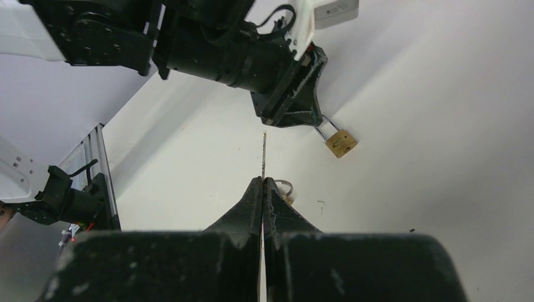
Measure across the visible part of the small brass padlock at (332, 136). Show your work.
Physical size ≈ 2.6 cm
Endpoints: (325, 144), (339, 129)
Apparent size = sqrt((339 - 325)^2 + (144 - 129)^2) = 21 px
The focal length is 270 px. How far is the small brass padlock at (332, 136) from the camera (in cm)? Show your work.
Depth = focal length * physical size / apparent size = 270 * 2.6 / 21 = 33.4 cm
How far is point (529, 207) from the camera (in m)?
0.230
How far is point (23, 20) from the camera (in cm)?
19.9
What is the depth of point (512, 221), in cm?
23.1
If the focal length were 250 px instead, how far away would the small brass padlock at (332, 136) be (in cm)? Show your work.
Depth = focal length * physical size / apparent size = 250 * 2.6 / 21 = 31.0 cm
